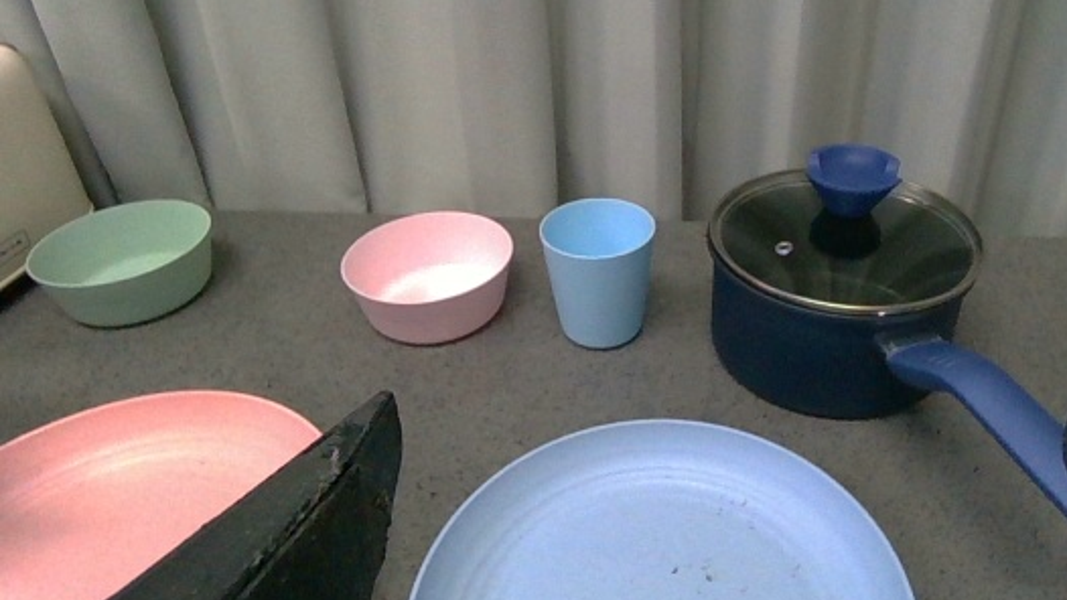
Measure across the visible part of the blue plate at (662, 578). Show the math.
Physical span ≈ 22.4 cm
Edges: (422, 564), (901, 564)
Apparent span = 901 − 422 = 479 px
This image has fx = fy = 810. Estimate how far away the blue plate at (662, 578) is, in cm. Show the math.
Distance = focal length × physical span ÷ apparent span = 810 × 22.4 ÷ 479 = 37.9 cm
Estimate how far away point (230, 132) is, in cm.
69.0
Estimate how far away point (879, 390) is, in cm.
48.5
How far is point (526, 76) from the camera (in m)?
0.66
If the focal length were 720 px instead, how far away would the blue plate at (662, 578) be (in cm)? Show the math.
Distance = focal length × physical span ÷ apparent span = 720 × 22.4 ÷ 479 = 33.7 cm
